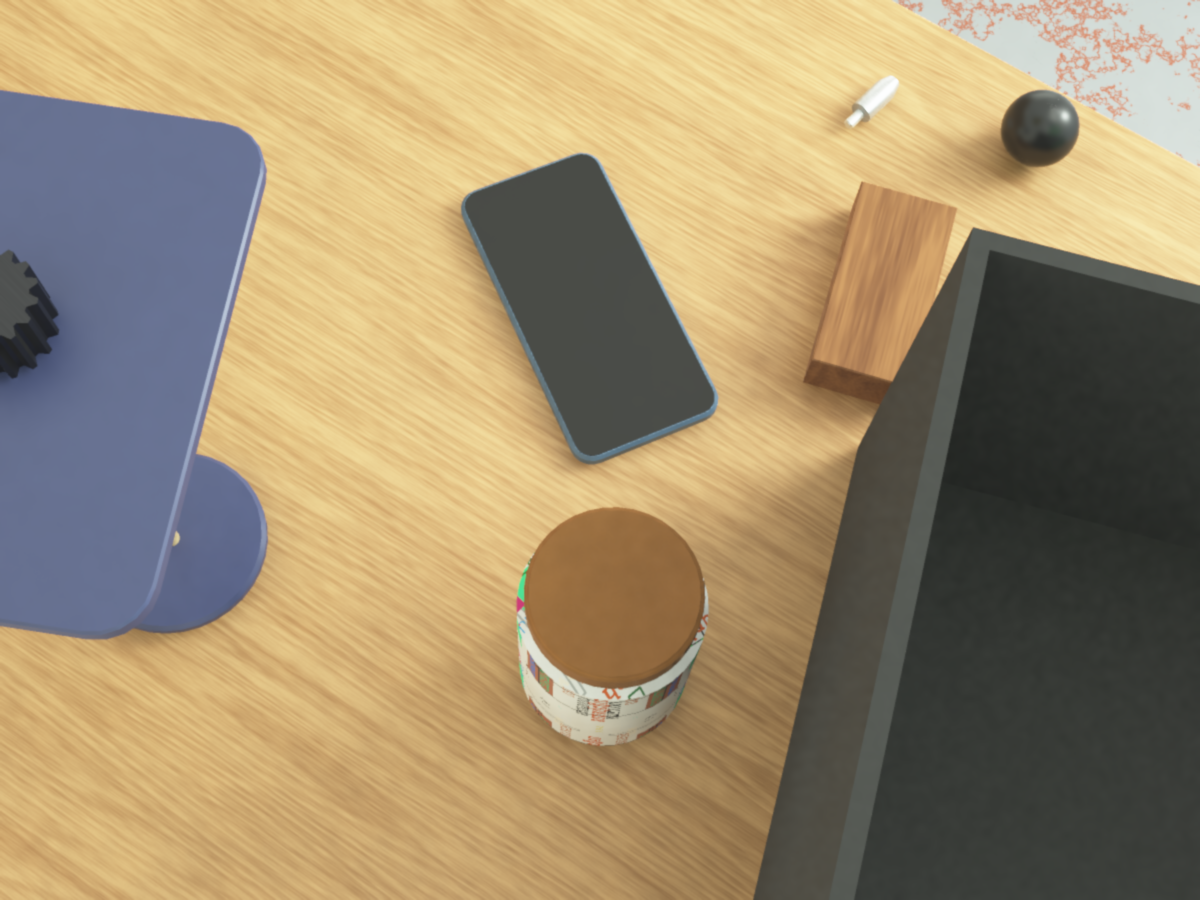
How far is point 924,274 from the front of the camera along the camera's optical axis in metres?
0.77

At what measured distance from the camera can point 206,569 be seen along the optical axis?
0.72 m

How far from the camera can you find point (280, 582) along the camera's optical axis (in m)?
0.73

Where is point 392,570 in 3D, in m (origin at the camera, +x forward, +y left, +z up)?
(0.737, 0.098, -0.057)

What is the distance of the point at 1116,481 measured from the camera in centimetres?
70.6

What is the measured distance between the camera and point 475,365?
2.546ft

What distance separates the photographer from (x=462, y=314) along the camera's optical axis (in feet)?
2.58

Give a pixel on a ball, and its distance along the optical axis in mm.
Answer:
(1040, 128), 795 mm

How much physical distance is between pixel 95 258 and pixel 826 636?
1.114ft

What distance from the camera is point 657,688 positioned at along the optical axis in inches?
24.24

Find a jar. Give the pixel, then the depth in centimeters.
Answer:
(609,624), 60.4 centimeters

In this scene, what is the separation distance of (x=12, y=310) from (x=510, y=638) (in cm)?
29.8

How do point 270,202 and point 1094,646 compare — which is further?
point 270,202

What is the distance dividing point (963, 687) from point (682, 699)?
0.427 ft

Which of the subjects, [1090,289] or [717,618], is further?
[717,618]

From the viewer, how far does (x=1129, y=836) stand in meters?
0.70

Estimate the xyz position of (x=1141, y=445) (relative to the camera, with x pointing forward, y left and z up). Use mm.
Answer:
(667, -231, 2)

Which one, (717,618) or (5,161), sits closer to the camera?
(5,161)

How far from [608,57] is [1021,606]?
362mm
